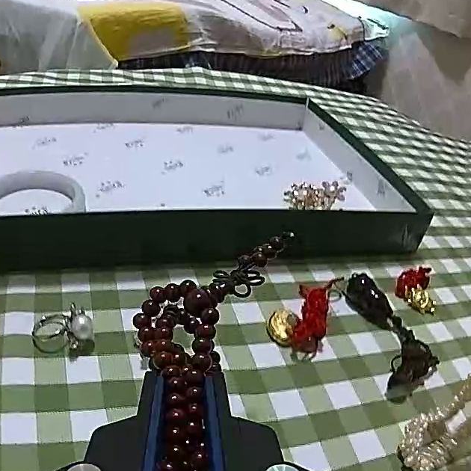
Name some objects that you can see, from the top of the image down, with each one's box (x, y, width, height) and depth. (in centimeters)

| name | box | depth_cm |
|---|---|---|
| red cord gold pendant | [395, 266, 40, 48] | 26.1 |
| red cord gold pendant | [289, 279, 50, 75] | 21.7 |
| silver pearl ring | [31, 304, 63, 50] | 19.9 |

